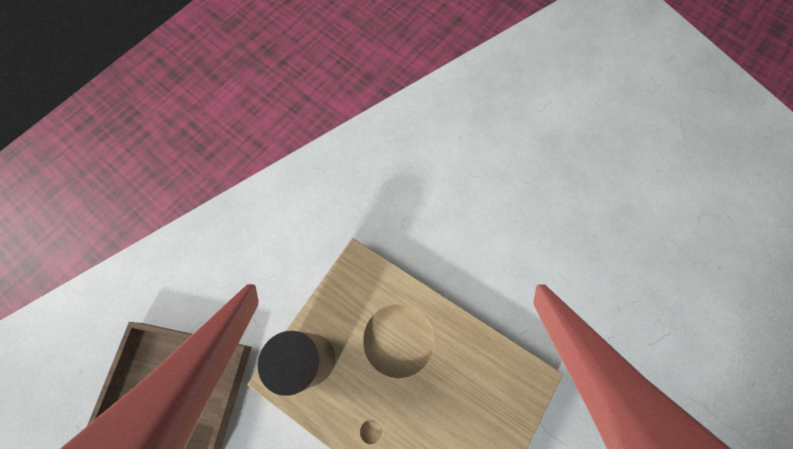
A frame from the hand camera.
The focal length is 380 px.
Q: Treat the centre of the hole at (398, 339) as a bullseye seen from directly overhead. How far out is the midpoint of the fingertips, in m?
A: 0.014m
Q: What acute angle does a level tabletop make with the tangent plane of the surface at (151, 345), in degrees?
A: 0°
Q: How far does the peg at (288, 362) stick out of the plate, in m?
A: 0.049m
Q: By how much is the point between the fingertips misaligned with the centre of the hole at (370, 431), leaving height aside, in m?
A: 0.067m
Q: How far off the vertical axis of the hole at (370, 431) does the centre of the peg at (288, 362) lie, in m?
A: 0.055m
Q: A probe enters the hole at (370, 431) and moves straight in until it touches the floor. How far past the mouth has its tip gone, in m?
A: 0.004m
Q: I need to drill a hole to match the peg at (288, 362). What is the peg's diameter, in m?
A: 0.030m
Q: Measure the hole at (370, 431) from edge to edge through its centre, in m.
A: 0.013m
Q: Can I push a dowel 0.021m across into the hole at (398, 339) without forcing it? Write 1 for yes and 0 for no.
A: 1
